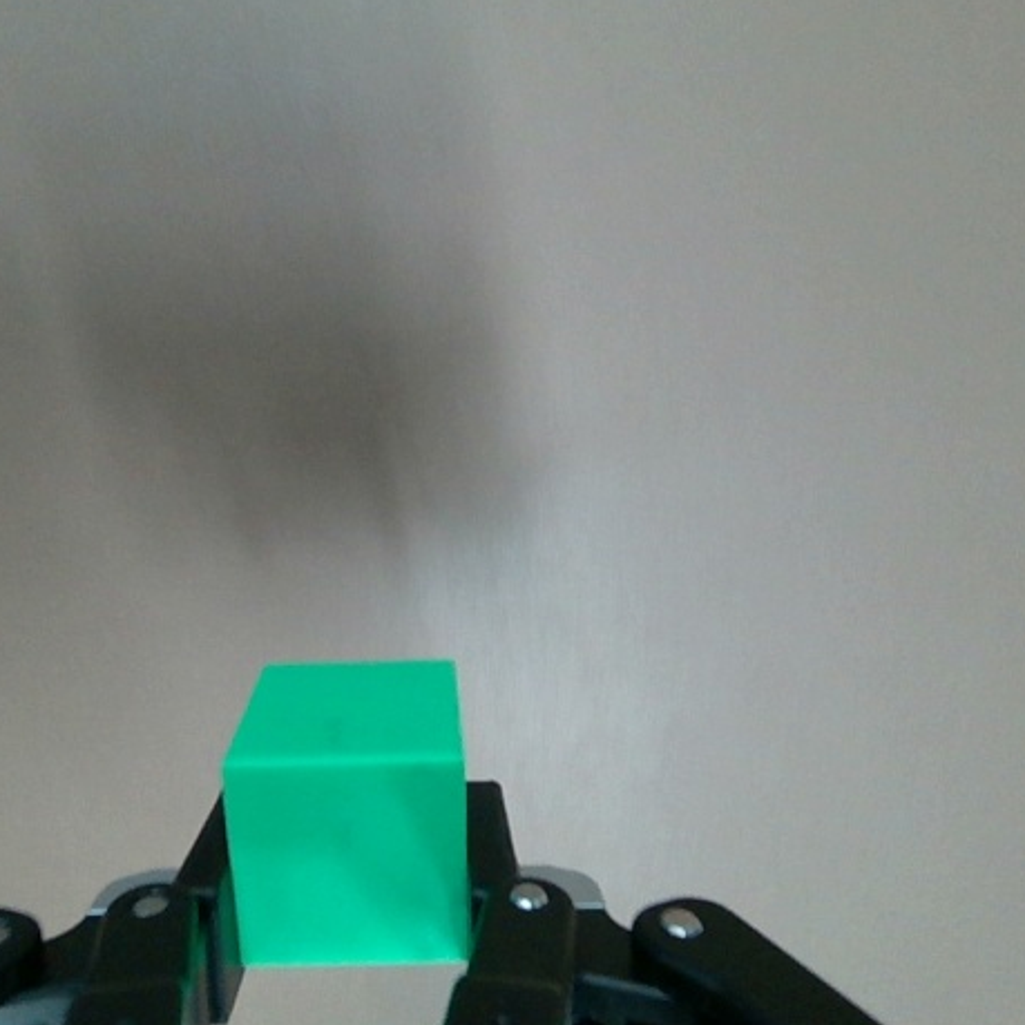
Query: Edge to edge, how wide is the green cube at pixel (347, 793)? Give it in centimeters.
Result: approximately 3.5 cm
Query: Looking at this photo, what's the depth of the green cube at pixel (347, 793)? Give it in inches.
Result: approximately 4.9 in
